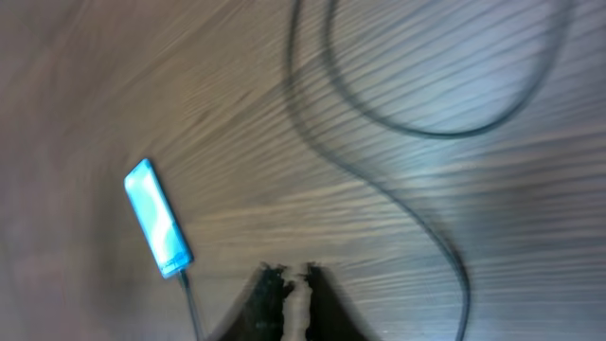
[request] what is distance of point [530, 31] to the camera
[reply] 0.201 m
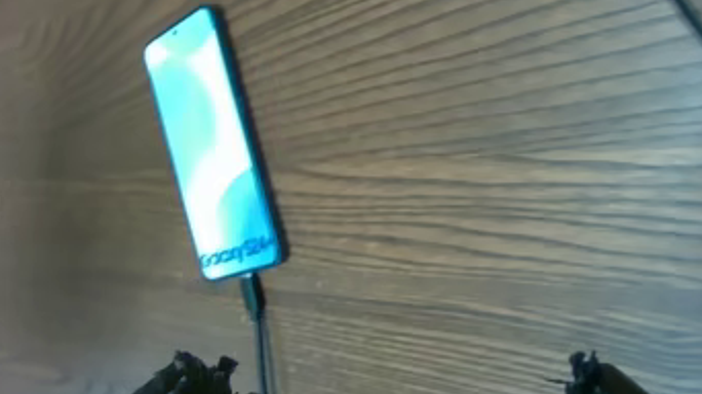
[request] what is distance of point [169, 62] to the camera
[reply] 0.419 m
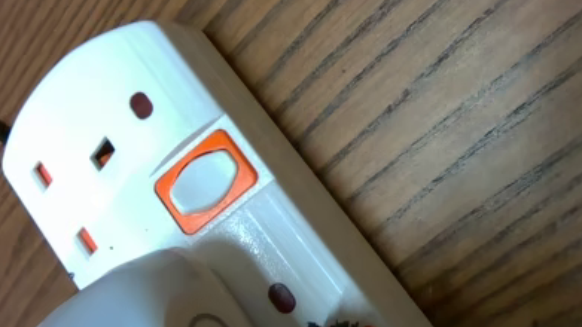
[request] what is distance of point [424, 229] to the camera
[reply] 0.112 m
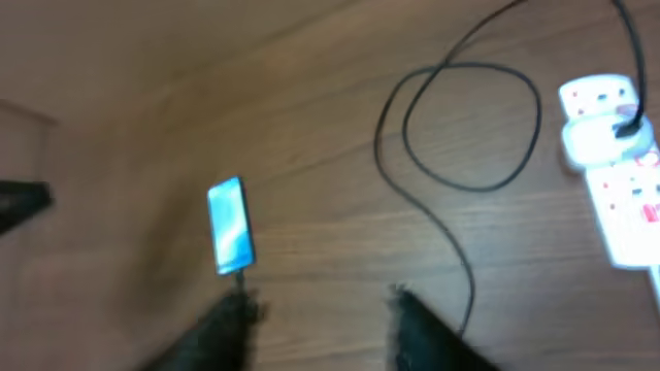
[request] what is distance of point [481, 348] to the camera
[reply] 0.379 m
